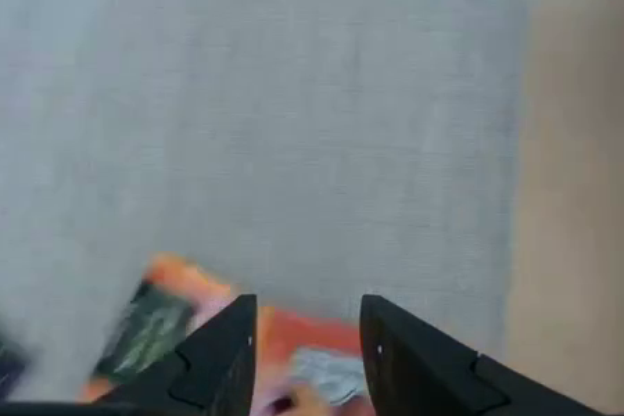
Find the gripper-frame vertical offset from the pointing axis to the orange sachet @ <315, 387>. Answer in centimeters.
You'd move 6.7 cm down.
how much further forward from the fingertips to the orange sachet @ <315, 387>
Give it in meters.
Roughly 0.059 m ahead of the tips.
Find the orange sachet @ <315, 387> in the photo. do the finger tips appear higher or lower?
The finger tips are higher in the photo.
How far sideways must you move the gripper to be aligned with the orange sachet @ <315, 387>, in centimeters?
Just about 1.4 cm to the right.
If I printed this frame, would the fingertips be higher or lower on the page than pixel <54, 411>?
The fingertips are higher in the frame.
